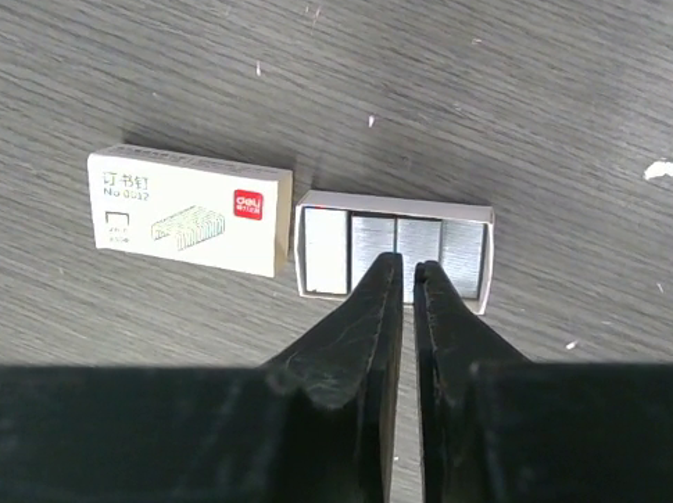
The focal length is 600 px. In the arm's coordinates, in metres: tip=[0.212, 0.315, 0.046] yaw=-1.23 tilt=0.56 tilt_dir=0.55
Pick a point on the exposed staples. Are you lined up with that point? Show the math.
Exposed staples: pixel (454, 248)
Spot straight below the gripper: (417, 235)
Offset right in the picture: about 0.010 m
Offset up in the picture: about -0.004 m
Picture right, in the arm's axes = (cos(yaw), sin(yaw)) = (cos(-1.23), sin(-1.23)) = (0.334, -0.942)
Picture up, in the arm's axes = (-sin(yaw), cos(yaw)) = (0.942, 0.334)
Move = offset right * picture right + offset up * picture up = 0.010 * (0.334, -0.942) + (-0.004) * (0.942, 0.334) = (0.000, -0.011) m
Goal = tip + move = (0.212, 0.315) + (0.000, -0.011) = (0.212, 0.304) m
Distance to move = sqrt(0.000^2 + (-0.011)^2) = 0.011 m
Lined up (within 0.02 m)? 0.011 < 0.02, so yes
